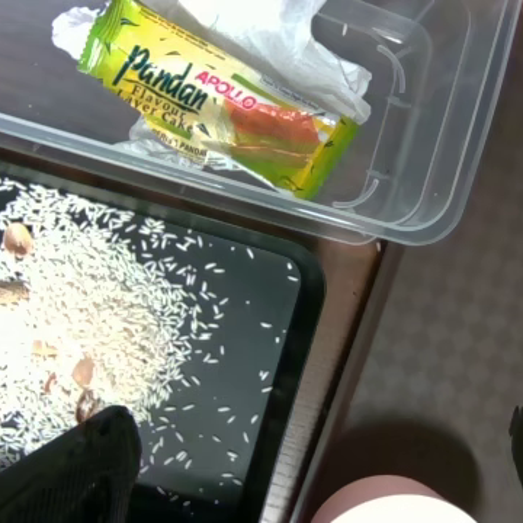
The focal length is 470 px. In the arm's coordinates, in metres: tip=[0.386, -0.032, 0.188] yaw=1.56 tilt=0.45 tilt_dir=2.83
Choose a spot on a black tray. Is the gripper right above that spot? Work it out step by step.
Black tray: at (275, 298)
Spot straight below the gripper: (274, 309)
Gap right in the image ≈ 0.000 m
Gap up in the image ≈ 0.007 m
Image right, in the arm's axes = (cos(yaw), sin(yaw)) = (cos(1.56), sin(1.56)) = (0.011, 1.000)
Image up, in the arm's axes = (-sin(yaw), cos(yaw)) = (-1.000, 0.011)
Move = gap right × image right + gap up × image up = 0.000 × (0.011, 1.000) + 0.007 × (-1.000, 0.011) = (-0.007, 0.000) m
Target = tip + move = (0.386, -0.032) + (-0.007, 0.000) = (0.379, -0.032) m
Distance to move = √((-0.007)² + 0.000²) = 0.007 m
Lined up (within 0.02 m)? 0.007 < 0.02, so yes
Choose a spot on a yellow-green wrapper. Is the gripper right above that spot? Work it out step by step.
Yellow-green wrapper: at (217, 109)
Spot straight below the gripper: (274, 309)
Gap right in the image ≈ -0.033 m
Gap up in the image ≈ 0.110 m
Image right, in the arm's axes = (cos(yaw), sin(yaw)) = (cos(1.56), sin(1.56)) = (0.011, 1.000)
Image up, in the arm's axes = (-sin(yaw), cos(yaw)) = (-1.000, 0.011)
Move = gap right × image right + gap up × image up = -0.033 × (0.011, 1.000) + 0.110 × (-1.000, 0.011) = (-0.110, -0.032) m
Target = tip + move = (0.386, -0.032) + (-0.110, -0.032) = (0.276, -0.064) m
Distance to move = √((-0.110)² + (-0.032)²) = 0.115 m
Lined up (within 0.02 m)? 0.115 ≥ 0.02, so no
